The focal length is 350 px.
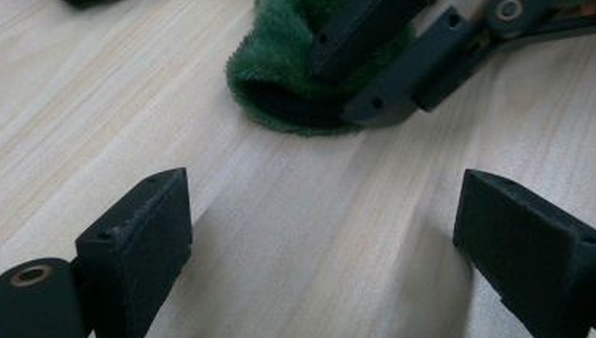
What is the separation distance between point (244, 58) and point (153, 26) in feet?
0.238

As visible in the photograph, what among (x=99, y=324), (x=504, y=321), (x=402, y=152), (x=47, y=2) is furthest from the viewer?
(x=47, y=2)

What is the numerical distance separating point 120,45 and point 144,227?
0.106 metres

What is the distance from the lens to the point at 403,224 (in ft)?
0.349

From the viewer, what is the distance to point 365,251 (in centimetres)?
10.2

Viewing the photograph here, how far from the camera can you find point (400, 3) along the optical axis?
0.302 feet

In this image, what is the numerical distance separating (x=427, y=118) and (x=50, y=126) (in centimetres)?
13.5

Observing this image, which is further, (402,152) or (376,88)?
(402,152)

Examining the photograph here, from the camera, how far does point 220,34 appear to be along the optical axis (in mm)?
144

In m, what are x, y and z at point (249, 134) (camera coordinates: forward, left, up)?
(0.121, 0.017, 0.012)

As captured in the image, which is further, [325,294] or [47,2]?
[47,2]

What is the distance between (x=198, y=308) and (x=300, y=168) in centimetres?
5.2

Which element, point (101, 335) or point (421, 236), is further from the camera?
point (421, 236)

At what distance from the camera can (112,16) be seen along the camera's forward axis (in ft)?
0.487

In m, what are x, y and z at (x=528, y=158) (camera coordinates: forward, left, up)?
(0.118, -0.078, 0.004)

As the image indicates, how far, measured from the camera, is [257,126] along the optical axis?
0.401 ft

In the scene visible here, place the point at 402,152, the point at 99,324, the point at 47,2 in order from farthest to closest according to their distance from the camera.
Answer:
the point at 47,2
the point at 402,152
the point at 99,324

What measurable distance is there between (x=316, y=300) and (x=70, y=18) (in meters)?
0.155

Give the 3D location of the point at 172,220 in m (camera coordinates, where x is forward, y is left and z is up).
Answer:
(0.080, 0.029, -0.012)

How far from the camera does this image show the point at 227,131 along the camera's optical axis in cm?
12.1

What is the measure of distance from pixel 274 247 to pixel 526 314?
0.062 metres

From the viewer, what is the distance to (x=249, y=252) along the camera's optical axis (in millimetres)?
101

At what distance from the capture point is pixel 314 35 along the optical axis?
0.105 metres
